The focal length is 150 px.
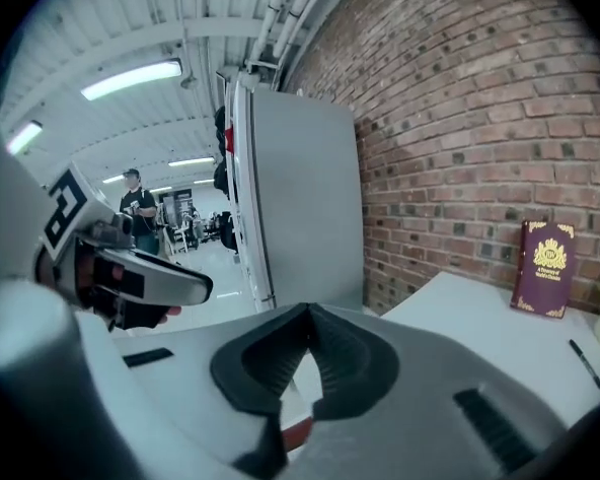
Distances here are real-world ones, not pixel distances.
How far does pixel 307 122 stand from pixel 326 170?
224 millimetres

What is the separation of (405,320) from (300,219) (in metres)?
0.473

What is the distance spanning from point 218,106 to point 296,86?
1719 mm

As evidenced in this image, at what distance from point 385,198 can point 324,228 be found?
331mm

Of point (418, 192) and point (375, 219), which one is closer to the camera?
point (418, 192)

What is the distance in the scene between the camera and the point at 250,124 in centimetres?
45.5

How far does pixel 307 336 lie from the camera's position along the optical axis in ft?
0.335

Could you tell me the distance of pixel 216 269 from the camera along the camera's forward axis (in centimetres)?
280.3

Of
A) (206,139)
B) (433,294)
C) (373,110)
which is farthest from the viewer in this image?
(206,139)

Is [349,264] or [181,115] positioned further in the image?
[181,115]

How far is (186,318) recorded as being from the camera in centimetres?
145.9

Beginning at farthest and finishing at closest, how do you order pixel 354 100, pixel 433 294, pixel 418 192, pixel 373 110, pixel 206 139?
1. pixel 206 139
2. pixel 354 100
3. pixel 373 110
4. pixel 418 192
5. pixel 433 294

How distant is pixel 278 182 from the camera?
53.3cm

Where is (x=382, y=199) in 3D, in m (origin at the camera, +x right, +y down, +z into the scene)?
(0.396, -0.191, 0.656)

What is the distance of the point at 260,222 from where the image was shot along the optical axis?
0.536m

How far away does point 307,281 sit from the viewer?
655 mm

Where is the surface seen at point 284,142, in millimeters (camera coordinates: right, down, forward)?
(-62, -368, 511)

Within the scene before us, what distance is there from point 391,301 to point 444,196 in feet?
1.869

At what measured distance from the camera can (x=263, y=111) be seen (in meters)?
0.455

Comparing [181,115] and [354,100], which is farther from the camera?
[181,115]

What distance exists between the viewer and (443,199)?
1.315ft

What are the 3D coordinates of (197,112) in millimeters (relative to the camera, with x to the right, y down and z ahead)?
(-1873, -2225, 1894)

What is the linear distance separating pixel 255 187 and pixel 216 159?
4.297m
